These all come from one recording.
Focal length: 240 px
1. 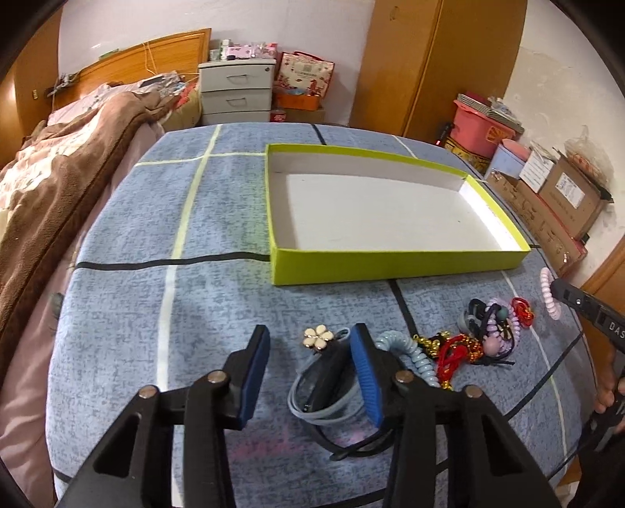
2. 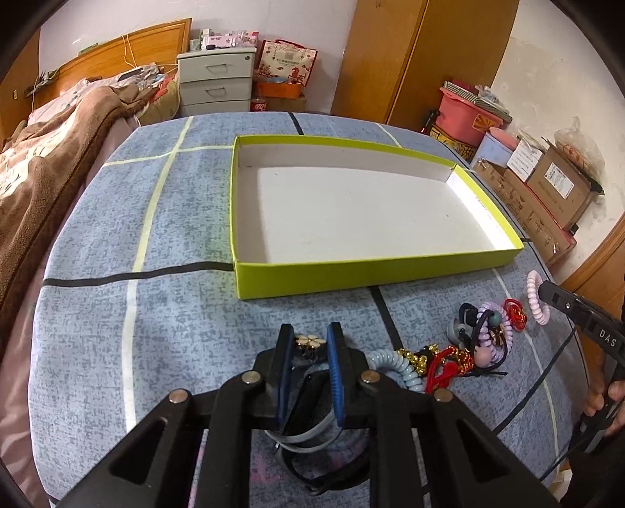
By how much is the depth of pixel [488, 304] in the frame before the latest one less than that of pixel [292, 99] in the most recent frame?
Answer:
42.9 inches.
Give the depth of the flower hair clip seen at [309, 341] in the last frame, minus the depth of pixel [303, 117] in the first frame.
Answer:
-48.2 inches.
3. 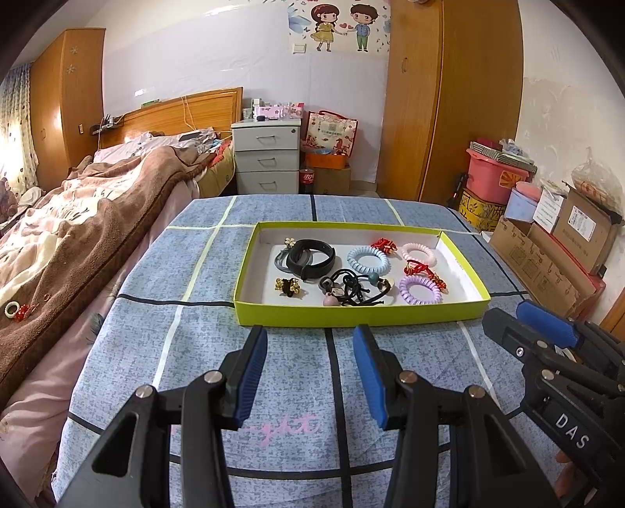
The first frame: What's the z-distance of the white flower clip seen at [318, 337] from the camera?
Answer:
5.0 inches.
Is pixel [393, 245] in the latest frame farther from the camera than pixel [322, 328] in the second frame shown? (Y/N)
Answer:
Y.
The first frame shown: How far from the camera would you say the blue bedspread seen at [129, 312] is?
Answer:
4.7 inches.
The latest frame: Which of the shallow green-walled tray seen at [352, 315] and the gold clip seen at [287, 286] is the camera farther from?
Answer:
The gold clip.
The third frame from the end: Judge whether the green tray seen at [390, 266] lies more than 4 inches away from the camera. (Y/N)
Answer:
Y.
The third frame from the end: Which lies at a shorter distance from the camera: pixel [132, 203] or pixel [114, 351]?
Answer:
Pixel [114, 351].
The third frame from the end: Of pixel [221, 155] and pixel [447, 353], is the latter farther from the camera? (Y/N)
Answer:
N.
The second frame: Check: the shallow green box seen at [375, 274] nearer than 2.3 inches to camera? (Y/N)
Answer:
N.
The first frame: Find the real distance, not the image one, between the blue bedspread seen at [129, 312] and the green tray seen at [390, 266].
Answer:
6.8 inches.
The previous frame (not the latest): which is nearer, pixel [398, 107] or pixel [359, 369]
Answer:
Pixel [359, 369].
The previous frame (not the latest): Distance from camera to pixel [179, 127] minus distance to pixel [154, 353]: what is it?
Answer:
6.0 inches.
